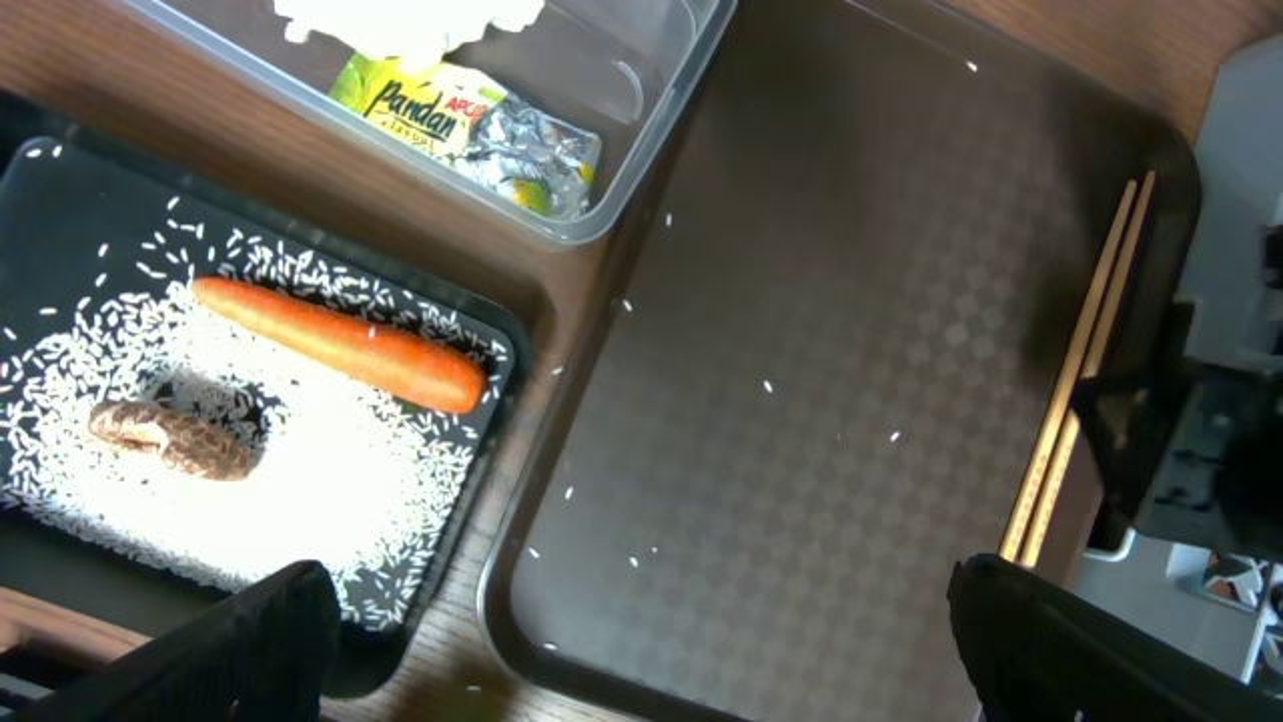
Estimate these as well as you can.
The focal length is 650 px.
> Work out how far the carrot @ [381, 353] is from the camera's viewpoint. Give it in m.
roughly 0.297 metres
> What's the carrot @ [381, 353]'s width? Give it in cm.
roughly 2.3 centimetres
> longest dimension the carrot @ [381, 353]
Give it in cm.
roughly 14.2 centimetres
